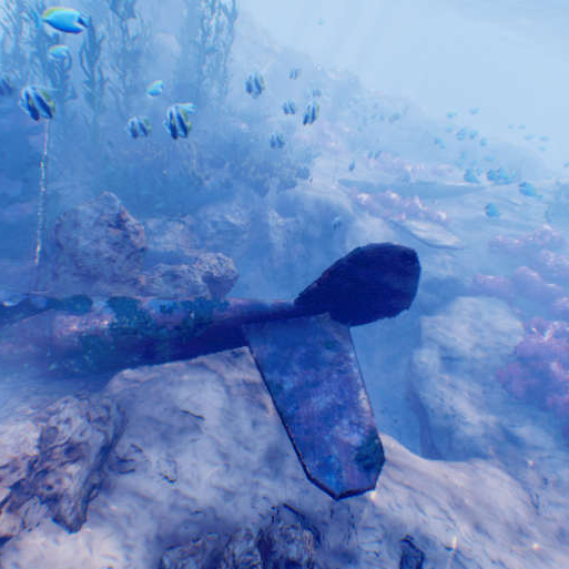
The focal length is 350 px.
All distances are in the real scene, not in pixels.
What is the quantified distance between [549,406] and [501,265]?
7.06m

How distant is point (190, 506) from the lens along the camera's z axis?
15.5 feet

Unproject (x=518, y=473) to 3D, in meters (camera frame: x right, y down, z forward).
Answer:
(5.10, 4.07, 7.66)

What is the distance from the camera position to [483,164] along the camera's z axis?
25.0 metres

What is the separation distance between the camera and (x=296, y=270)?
48.6ft

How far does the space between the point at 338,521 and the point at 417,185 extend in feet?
54.3

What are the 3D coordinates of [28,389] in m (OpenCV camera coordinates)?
(-3.58, 1.46, 5.29)

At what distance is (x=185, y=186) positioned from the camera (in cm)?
1133

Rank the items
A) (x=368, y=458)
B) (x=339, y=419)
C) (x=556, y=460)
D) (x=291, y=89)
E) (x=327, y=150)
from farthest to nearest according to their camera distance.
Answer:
(x=291, y=89), (x=327, y=150), (x=556, y=460), (x=339, y=419), (x=368, y=458)

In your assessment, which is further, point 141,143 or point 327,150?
point 327,150

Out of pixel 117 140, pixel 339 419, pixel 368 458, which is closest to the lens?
pixel 368 458

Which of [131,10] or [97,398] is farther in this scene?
[131,10]

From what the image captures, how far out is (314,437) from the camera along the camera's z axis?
13.8 feet

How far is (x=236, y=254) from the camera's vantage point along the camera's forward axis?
1195 centimetres

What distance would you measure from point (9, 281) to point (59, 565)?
4739mm

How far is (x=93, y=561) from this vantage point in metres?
3.98

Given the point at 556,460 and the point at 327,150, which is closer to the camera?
the point at 556,460

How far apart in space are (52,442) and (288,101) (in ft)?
33.5

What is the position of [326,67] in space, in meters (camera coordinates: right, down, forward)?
(5.48, -27.95, 43.77)

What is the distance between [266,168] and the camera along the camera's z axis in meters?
13.8

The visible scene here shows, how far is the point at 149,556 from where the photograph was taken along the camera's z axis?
415 centimetres

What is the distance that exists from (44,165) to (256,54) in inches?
827

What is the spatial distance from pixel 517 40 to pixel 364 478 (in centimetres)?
6370
